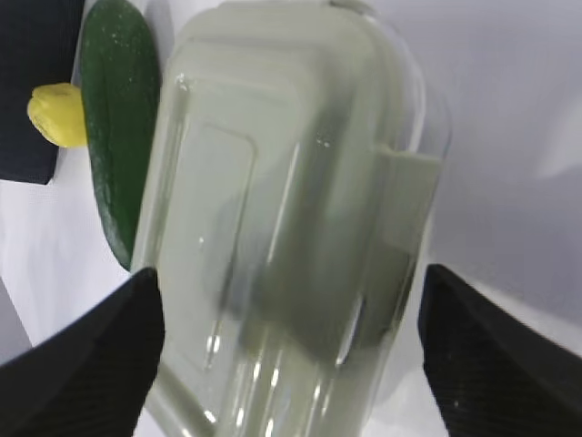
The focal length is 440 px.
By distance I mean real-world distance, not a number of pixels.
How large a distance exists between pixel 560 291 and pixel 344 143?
71mm

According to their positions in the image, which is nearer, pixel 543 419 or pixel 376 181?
pixel 543 419

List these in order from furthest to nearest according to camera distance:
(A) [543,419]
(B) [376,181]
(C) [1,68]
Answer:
1. (C) [1,68]
2. (B) [376,181]
3. (A) [543,419]

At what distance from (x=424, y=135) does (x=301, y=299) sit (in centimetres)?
7.2

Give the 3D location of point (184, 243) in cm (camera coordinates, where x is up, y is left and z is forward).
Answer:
(-1.4, 3.8, 15.5)

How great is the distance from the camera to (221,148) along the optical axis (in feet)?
0.454

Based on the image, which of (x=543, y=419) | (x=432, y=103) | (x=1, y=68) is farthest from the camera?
(x=1, y=68)

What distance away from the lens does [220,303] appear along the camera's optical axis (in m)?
0.137

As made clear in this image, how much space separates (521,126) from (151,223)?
0.131 metres

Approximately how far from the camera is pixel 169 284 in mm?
163

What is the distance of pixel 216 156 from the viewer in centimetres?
14.0

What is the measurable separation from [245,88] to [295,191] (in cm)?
3.6

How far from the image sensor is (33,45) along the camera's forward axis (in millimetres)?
378

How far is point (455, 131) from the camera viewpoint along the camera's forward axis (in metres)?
0.144

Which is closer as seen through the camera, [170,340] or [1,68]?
[170,340]

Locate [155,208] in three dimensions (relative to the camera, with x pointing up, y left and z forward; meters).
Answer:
(-0.002, 0.052, 0.170)

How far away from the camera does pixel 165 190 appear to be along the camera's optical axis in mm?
167

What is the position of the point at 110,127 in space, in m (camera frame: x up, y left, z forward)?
(0.045, 0.110, 0.271)

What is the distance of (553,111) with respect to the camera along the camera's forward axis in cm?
12.4

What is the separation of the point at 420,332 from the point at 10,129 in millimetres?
408

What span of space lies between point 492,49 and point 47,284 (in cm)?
46.6

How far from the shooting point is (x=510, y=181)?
0.131 metres

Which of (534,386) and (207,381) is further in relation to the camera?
(207,381)
